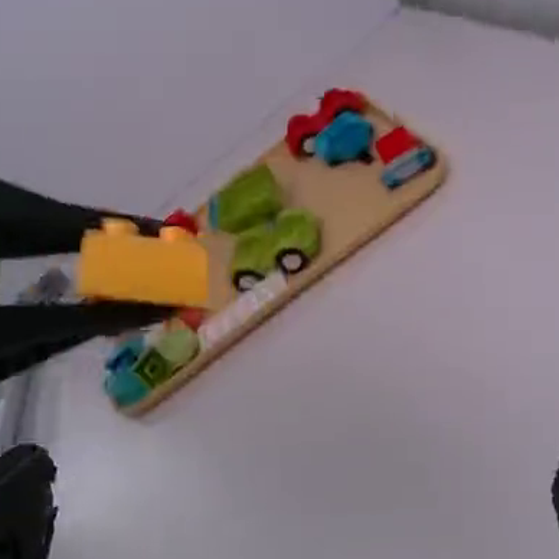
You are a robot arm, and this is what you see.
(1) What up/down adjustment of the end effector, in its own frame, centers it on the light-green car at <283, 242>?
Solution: 12.5 cm down
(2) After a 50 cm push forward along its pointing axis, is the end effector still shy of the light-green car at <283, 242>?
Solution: Nope
